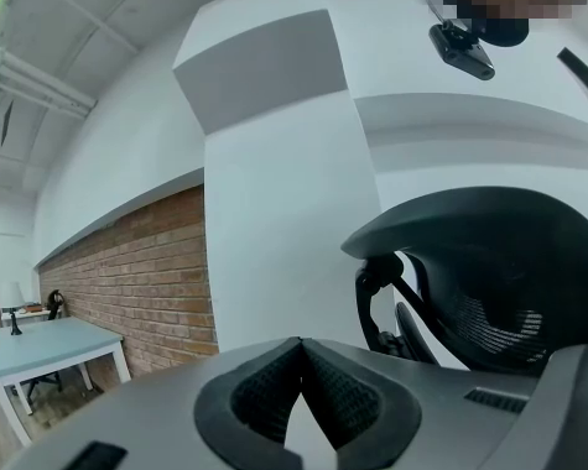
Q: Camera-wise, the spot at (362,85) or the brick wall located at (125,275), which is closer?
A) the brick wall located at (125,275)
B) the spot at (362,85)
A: B) the spot at (362,85)
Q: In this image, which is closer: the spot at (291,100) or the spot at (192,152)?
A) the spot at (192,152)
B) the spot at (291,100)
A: B) the spot at (291,100)
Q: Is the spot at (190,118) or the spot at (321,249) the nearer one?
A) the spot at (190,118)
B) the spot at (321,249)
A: B) the spot at (321,249)
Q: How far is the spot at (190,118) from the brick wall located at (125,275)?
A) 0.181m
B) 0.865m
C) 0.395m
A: B) 0.865m
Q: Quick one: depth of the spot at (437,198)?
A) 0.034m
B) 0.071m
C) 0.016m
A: B) 0.071m
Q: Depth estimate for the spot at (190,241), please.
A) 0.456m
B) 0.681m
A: B) 0.681m
